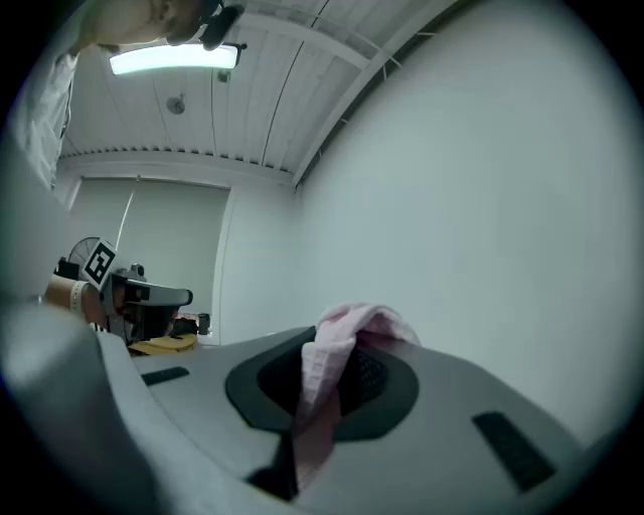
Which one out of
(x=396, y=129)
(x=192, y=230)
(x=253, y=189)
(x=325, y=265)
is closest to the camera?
(x=396, y=129)

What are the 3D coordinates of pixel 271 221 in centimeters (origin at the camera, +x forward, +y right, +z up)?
(206.6, -75.1, 46.2)

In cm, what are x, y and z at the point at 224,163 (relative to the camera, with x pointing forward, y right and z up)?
(183.5, -148.2, 136.0)

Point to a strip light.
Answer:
[171,58]

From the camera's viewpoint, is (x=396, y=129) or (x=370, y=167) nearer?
(x=396, y=129)

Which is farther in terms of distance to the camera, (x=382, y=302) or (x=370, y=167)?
(x=370, y=167)

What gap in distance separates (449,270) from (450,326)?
0.650 ft

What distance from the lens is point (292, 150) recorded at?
1817mm

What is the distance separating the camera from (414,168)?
0.60 meters

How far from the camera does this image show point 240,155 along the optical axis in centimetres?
183.4

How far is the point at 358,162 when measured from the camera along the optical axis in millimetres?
1000

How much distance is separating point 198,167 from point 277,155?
4.020 feet

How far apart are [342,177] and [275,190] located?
4.569 feet

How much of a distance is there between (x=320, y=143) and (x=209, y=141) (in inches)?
60.49

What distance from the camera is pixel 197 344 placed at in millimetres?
1388

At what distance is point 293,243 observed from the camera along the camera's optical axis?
6.996 ft

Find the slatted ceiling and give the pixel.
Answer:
(272, 92)

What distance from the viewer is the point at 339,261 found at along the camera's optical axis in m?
1.08

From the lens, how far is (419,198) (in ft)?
1.90
